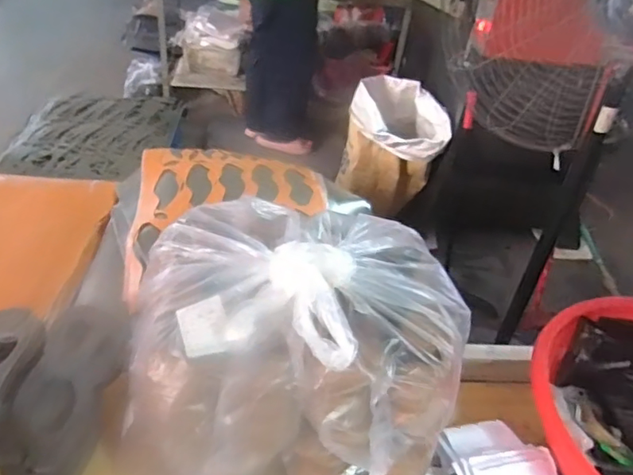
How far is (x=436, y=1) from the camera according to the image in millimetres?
2103

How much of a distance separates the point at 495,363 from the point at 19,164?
2032 millimetres

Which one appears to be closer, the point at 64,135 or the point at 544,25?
the point at 544,25

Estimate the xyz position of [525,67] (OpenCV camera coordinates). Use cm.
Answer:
(43.2, -35.2, 116.4)

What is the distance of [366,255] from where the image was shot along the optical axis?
0.701 metres

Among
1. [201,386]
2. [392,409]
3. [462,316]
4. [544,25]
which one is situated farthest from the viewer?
[544,25]

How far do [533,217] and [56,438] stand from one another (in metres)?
1.978

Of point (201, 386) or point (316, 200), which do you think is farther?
point (316, 200)

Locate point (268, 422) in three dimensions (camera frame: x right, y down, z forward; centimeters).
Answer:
(-5.2, 20.1, 58.9)

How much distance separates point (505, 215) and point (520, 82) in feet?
3.983

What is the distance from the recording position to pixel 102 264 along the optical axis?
1.579 meters

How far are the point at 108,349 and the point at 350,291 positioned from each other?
1.169 feet

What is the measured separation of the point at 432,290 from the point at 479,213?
5.777ft

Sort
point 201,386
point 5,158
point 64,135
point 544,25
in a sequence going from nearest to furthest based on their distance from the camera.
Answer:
point 201,386 → point 544,25 → point 5,158 → point 64,135

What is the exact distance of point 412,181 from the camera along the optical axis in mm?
2412

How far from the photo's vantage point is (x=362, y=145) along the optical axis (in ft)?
7.572

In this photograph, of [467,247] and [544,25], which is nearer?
[544,25]

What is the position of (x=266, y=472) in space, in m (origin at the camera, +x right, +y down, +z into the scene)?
(-0.059, 0.276, 0.637)

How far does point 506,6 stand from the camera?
1.569 meters

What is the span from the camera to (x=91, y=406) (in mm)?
699

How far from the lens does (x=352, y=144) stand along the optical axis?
90.95 inches

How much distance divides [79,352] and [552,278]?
2351 millimetres

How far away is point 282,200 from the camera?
166.7 cm
